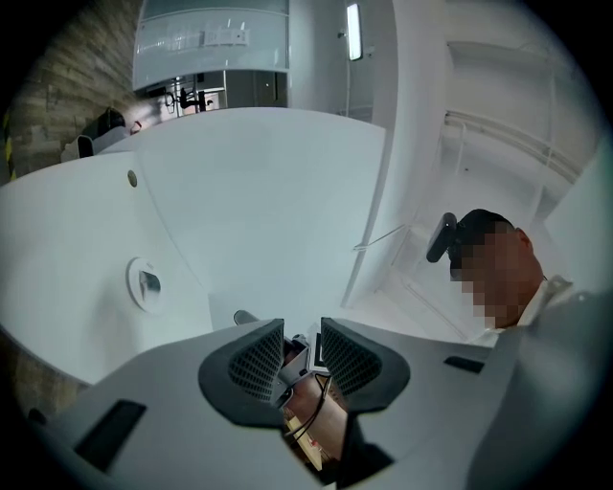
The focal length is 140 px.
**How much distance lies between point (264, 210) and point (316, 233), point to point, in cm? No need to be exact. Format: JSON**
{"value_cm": 40}

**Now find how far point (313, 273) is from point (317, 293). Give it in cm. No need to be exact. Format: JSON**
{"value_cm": 33}

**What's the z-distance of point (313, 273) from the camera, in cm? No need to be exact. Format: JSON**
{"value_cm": 117}

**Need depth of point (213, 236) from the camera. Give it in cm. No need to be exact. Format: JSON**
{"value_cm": 60}

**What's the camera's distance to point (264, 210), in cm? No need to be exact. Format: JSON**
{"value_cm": 67}

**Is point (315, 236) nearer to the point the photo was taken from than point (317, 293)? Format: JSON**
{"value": true}

